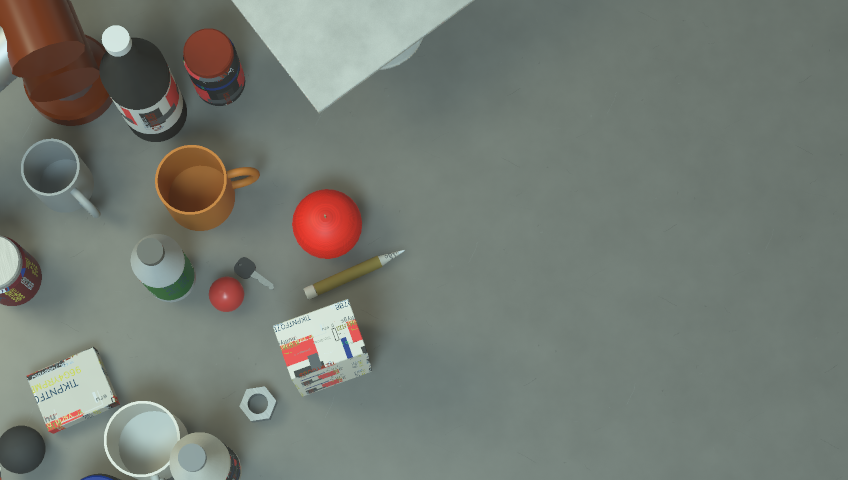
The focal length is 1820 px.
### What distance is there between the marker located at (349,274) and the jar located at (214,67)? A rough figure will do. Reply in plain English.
I get 1 ft.

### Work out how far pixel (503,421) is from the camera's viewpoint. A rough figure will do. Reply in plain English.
I'd estimate 7 ft.

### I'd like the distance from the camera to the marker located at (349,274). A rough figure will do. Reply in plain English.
Close to 7 ft.

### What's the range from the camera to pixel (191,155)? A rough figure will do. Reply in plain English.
The camera is 7 ft from pixel (191,155).

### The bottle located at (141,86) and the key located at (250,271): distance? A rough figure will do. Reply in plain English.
It's about 1 ft.

